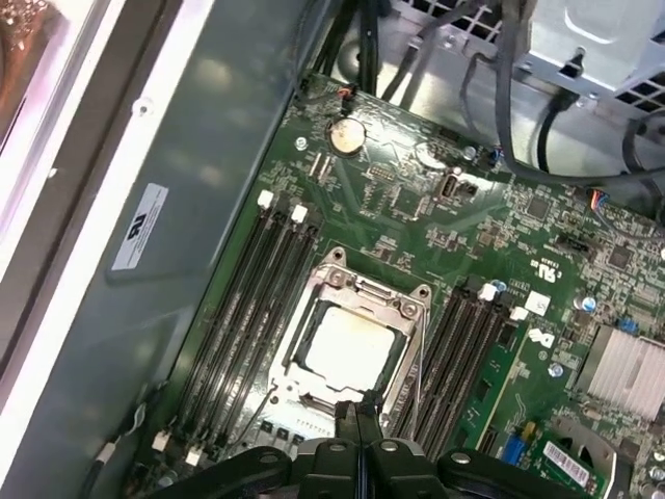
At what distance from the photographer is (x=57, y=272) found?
3.73 inches

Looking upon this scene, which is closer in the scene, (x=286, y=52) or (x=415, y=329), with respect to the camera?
(x=286, y=52)

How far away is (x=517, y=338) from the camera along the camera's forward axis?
0.22 m

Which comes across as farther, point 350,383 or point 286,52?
point 350,383

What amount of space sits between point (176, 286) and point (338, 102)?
14.2 centimetres

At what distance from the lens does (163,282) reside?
17.8 centimetres

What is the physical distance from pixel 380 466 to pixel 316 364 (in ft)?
0.46

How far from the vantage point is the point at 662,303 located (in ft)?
0.82

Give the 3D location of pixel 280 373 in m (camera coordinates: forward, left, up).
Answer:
(0.245, 0.030, -0.071)

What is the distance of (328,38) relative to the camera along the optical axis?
0.864ft

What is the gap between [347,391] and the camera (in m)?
0.24

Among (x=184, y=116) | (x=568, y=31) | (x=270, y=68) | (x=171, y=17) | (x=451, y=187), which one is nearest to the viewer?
(x=171, y=17)

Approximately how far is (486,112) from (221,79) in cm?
18.5

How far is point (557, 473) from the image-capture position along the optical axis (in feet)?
0.67

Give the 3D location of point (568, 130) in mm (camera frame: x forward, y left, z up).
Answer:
(263, -153, 80)

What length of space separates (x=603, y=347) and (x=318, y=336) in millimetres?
168

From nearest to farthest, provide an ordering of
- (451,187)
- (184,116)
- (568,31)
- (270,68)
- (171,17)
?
1. (171,17)
2. (184,116)
3. (568,31)
4. (270,68)
5. (451,187)

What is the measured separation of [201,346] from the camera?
0.794 feet

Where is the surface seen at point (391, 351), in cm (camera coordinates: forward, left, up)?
(24.4, -3.5, -5.7)

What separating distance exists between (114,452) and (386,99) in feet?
0.83

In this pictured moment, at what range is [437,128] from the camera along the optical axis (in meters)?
0.25

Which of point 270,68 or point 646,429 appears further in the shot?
point 646,429

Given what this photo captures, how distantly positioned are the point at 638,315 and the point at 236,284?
246 millimetres
